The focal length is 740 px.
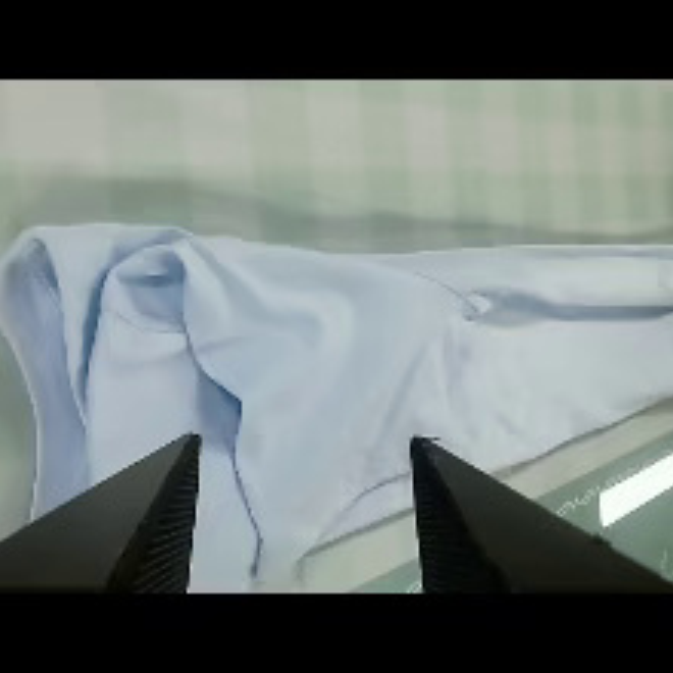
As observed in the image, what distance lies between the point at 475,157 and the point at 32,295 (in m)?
0.305

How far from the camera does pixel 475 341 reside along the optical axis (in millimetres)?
483

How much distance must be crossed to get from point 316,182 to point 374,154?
49 mm

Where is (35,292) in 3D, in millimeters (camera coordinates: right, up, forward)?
(-121, 18, 291)

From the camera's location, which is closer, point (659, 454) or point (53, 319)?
point (53, 319)

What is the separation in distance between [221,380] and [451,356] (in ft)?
0.563

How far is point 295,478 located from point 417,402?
99 mm

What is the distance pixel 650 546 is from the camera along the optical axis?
2.097 ft

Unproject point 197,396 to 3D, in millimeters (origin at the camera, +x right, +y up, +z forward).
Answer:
(-65, -28, 341)

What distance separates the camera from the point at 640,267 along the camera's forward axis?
61.0cm

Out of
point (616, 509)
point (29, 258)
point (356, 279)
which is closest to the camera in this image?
point (29, 258)

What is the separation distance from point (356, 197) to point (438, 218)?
0.232ft

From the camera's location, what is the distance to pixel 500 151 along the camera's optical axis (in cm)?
50.4

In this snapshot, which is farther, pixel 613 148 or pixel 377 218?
pixel 613 148

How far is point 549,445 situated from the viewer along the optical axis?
53.4cm

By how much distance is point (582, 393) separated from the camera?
566 mm

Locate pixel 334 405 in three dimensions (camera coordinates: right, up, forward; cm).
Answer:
(-0.1, -3.7, 39.7)

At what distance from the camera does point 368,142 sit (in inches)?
16.52

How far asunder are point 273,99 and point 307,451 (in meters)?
0.182

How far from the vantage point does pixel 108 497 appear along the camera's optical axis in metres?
0.093

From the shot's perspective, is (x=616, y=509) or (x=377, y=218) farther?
(x=616, y=509)

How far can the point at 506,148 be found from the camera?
509 millimetres

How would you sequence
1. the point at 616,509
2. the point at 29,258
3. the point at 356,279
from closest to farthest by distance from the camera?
the point at 29,258 → the point at 356,279 → the point at 616,509
